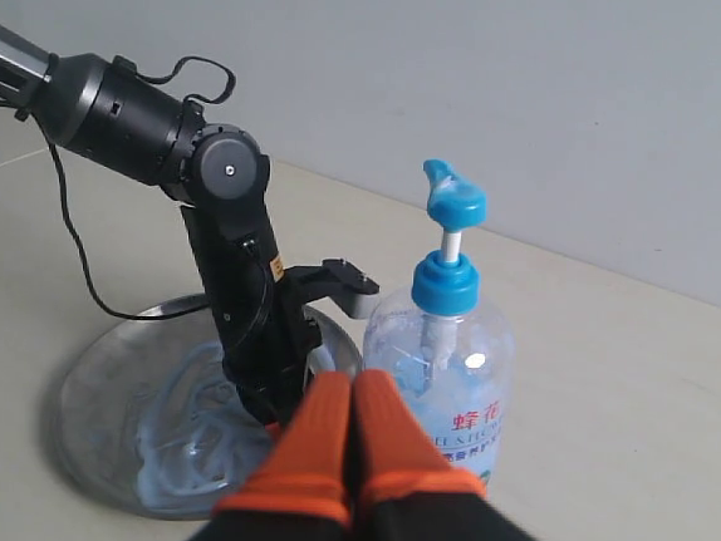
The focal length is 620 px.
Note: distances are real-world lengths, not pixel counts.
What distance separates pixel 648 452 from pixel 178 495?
373 millimetres

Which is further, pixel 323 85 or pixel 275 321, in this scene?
pixel 323 85

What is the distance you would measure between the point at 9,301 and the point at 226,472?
1.103 ft

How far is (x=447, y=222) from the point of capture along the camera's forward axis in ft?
1.024

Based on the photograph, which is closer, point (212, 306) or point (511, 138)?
point (212, 306)

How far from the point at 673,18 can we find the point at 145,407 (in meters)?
0.590

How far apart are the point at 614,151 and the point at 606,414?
282mm

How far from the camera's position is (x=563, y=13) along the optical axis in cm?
62.4

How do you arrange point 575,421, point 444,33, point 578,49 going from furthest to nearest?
point 444,33, point 578,49, point 575,421

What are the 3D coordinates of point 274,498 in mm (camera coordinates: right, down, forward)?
(-10, 28, 76)

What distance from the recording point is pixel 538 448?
51.9 centimetres

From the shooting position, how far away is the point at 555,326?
0.648 metres

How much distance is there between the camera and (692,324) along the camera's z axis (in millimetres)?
658

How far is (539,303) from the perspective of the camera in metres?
0.680

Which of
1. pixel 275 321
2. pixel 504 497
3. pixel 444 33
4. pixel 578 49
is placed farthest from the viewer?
pixel 444 33

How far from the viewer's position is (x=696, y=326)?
0.654m

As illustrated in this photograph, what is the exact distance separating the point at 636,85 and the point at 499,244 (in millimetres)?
240

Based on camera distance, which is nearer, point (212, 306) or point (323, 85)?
point (212, 306)

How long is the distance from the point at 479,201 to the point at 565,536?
0.920 feet

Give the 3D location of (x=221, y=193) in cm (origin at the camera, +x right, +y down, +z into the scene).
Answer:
(-8.7, -4.8, 38.6)

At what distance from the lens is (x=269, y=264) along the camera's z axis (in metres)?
0.424

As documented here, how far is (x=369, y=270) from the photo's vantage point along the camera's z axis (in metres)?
0.723

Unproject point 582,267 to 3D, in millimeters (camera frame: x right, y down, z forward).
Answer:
(260, -3, 738)
